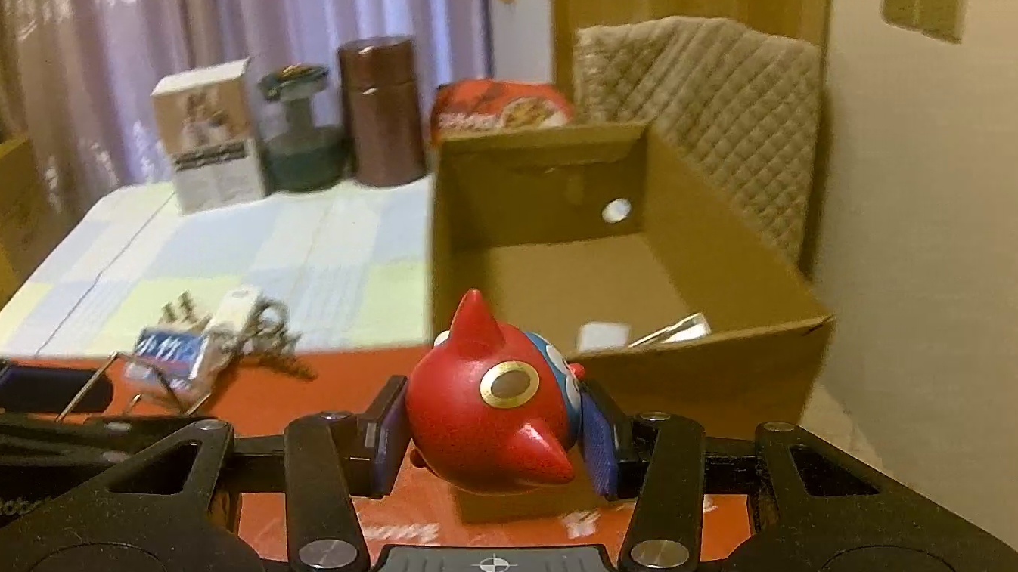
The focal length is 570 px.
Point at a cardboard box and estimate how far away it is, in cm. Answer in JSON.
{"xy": [202, 112], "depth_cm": 66.5}
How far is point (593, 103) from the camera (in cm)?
77.3
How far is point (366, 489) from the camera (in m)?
0.09
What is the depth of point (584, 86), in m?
0.78
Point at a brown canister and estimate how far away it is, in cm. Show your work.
Pixel: (383, 122)
Opposite edges: (344, 116), (419, 107)
Apparent span = √((419 - 344)² + (116 - 107)²) = 76 px
Physical span ≈ 10.0 cm
Depth = focal length · physical span / apparent span = 570 · 10.0 / 76 = 75.0 cm
